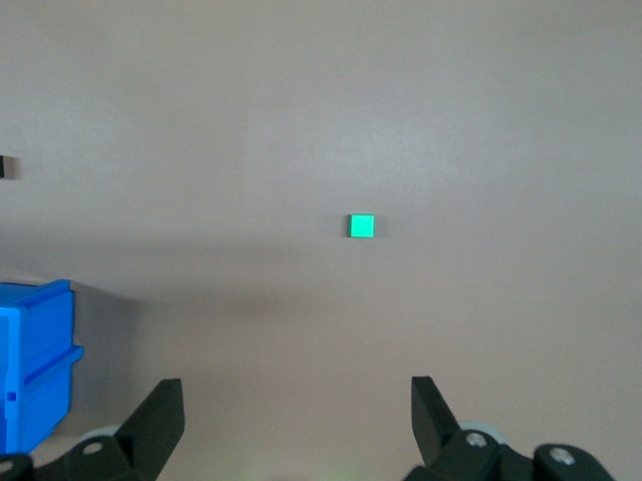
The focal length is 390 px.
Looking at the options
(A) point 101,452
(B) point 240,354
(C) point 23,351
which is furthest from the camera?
(B) point 240,354

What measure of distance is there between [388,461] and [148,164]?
2.182 ft

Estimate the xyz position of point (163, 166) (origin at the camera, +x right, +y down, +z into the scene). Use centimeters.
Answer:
(-26.0, -12.2, 62.7)

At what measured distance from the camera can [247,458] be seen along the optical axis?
699 millimetres

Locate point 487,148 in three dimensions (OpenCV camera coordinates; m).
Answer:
(0.264, -0.151, 0.625)

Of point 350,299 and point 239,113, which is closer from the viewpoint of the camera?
point 239,113

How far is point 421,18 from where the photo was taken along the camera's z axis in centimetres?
59.7

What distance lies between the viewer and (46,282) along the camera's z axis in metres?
0.65

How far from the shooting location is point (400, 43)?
60.2cm

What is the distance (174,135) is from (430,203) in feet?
1.41

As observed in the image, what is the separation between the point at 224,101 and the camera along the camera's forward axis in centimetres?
61.3

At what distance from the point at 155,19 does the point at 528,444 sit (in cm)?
95.7

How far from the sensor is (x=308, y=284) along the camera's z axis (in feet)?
2.15

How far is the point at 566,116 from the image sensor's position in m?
0.62

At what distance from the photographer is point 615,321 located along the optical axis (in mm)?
666

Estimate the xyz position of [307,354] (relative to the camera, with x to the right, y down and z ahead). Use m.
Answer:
(-0.028, 0.194, 0.672)

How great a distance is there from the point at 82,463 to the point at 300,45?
2.041 feet

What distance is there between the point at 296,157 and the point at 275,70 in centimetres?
13.9

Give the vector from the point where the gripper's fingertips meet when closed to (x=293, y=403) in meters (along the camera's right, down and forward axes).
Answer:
(-0.043, 0.226, 0.521)

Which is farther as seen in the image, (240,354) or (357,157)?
(240,354)

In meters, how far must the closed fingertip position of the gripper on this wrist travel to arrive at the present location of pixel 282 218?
0.49

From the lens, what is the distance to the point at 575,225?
0.64 metres

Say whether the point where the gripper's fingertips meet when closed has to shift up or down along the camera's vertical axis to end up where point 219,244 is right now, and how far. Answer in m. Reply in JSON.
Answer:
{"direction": "up", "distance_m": 0.057}

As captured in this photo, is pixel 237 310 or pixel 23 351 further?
pixel 237 310

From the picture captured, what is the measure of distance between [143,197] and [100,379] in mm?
332

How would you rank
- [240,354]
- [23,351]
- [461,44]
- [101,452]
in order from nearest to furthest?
[101,452] → [23,351] → [461,44] → [240,354]

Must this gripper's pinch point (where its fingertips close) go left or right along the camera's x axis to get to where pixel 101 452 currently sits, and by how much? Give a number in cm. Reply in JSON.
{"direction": "left", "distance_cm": 4.8}
